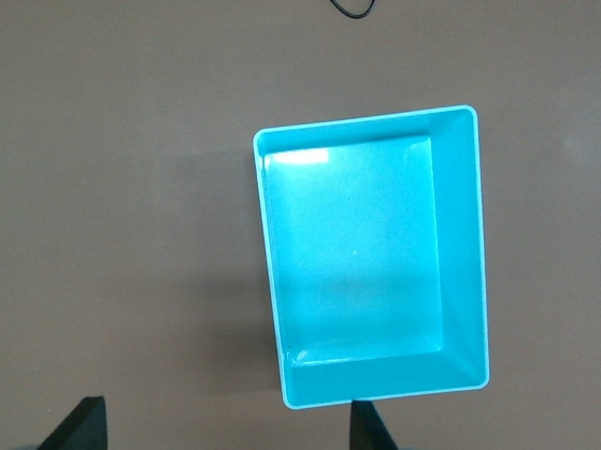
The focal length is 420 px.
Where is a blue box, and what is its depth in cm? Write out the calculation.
Pixel: (370, 201)
Opposite edges: (269, 270), (482, 245)
Apparent size = √((482 - 269)² + (270 - 245)²) = 214 px
Physical size ≈ 25.8 cm
Distance from the camera = focal length · physical size / apparent size = 420 · 25.8 / 214 = 50.6 cm
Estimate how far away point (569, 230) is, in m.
0.553
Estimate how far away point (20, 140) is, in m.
0.543
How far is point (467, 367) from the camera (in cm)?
50.9
